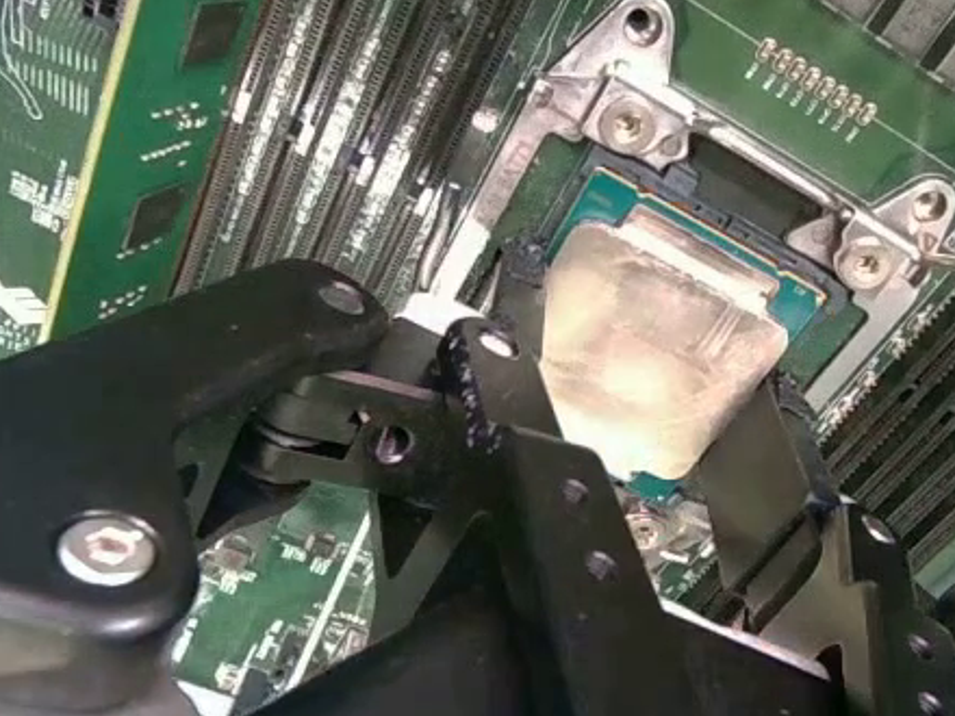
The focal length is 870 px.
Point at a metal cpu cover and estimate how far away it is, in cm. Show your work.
Pixel: (663, 335)
Endpoints: (547, 295), (742, 401)
Span in the image = √((742 − 547)² + (401 − 295)²) = 222 px
Physical span ≈ 3.9 cm
Depth = focal length × physical span ÷ span in the image = 870 × 3.9 ÷ 222 = 15.3 cm
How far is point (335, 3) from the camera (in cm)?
12.5
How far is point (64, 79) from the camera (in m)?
0.13
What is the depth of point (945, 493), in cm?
17.5
